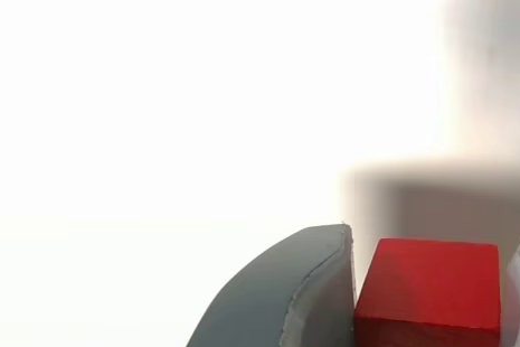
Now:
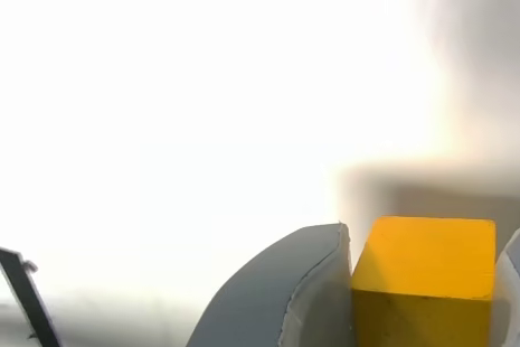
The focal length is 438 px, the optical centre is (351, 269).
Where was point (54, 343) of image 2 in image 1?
out of view
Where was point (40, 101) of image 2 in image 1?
[184, 264]
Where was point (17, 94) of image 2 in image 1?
[165, 259]
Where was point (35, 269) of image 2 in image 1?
out of view
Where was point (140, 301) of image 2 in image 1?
out of view
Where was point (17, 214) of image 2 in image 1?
[151, 342]
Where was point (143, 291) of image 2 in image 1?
out of view
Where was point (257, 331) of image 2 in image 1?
on the gripper
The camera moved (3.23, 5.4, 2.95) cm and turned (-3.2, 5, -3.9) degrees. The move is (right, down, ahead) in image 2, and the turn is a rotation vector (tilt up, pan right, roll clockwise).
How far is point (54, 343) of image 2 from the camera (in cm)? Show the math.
Same point in image 1: out of view, so can't triangulate
Estimated depth ≈ 32.3 cm
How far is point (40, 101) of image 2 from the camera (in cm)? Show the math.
Same point in image 1: (184, 264)
Lens distortion: small
Corrected for the turn = (184, 264) rotated by (3.2, -5, 3.9) degrees = (140, 226)
Shift in y = 226 - 101 = 125 px
Pixels from centre = 226 - 269 = -43 px
Depth = (focal length * move down - pixels from centre * move ahead) / shift = (438 * 5.4 - (-43) * 2.95) / 125 = (2365.2 - (-126.85)) / 125 = 2492.05 / 125 = 19.9 cm
